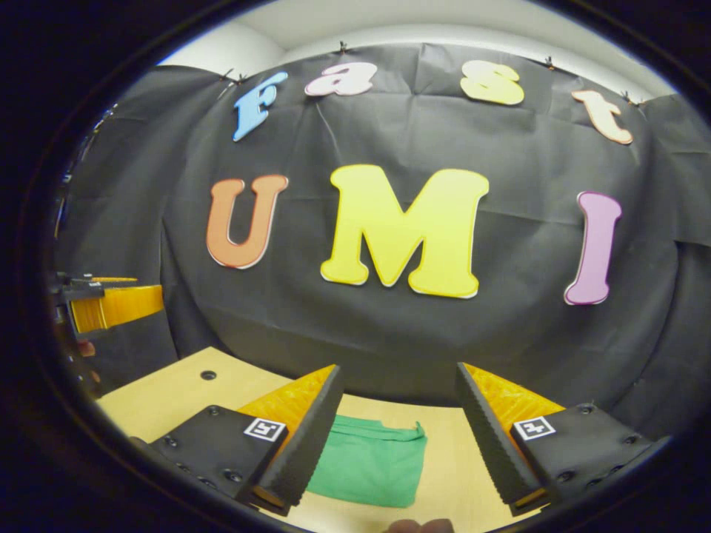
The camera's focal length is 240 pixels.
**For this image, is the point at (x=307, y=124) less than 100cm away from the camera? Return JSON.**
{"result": true}

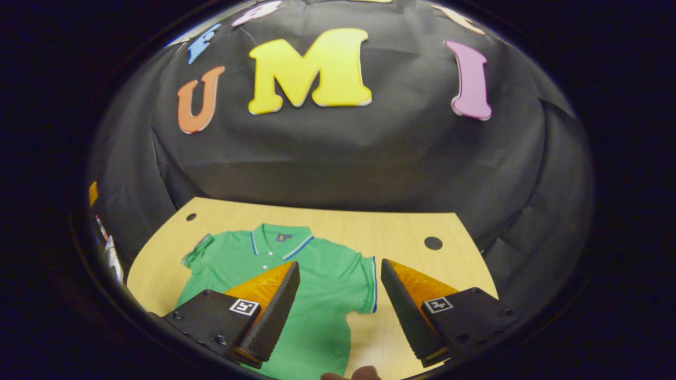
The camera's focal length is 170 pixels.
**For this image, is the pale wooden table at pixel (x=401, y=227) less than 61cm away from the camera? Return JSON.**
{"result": true}

